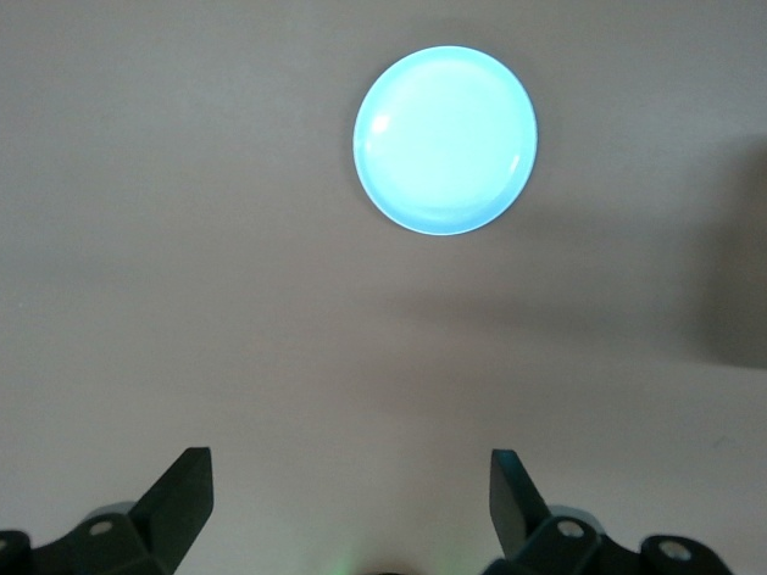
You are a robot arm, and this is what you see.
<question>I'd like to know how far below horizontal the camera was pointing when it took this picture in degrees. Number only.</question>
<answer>75</answer>
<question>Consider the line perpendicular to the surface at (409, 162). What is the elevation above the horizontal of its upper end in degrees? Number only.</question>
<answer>89</answer>
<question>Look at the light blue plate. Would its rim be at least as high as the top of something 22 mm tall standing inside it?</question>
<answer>no</answer>
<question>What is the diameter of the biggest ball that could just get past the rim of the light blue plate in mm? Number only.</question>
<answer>174</answer>
